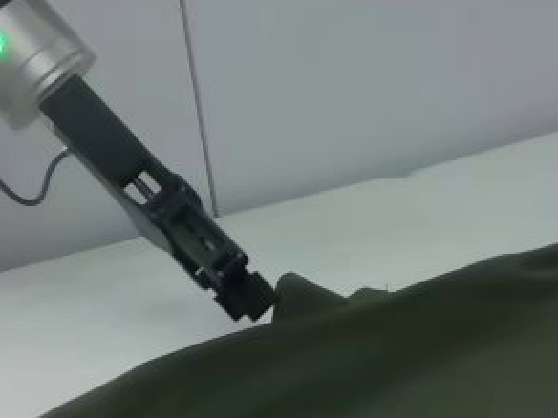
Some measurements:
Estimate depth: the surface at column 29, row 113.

Approximately 58.9 centimetres.

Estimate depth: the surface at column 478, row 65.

Approximately 103.1 centimetres.

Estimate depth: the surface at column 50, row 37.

Approximately 58.7 centimetres.

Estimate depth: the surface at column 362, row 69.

Approximately 98.1 centimetres.

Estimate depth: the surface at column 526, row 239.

Approximately 73.4 centimetres.

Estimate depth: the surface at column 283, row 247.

Approximately 80.4 centimetres.

